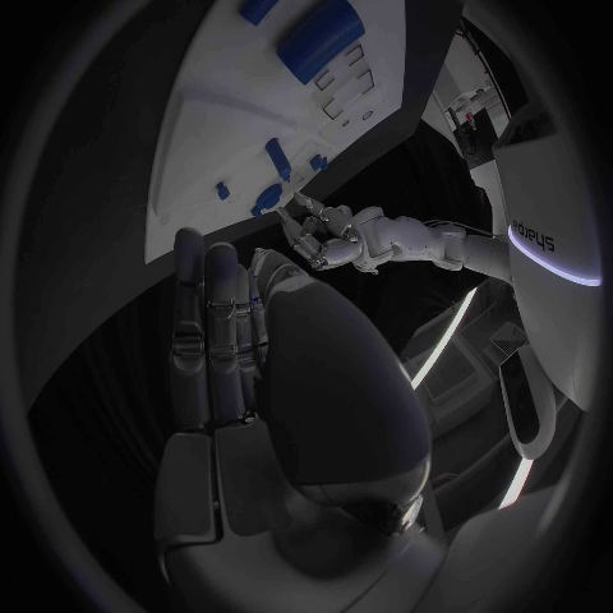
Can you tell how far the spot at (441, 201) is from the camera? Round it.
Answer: 114 centimetres
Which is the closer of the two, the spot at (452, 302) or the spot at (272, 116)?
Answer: The spot at (272, 116)
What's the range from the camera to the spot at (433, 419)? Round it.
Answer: 180 centimetres
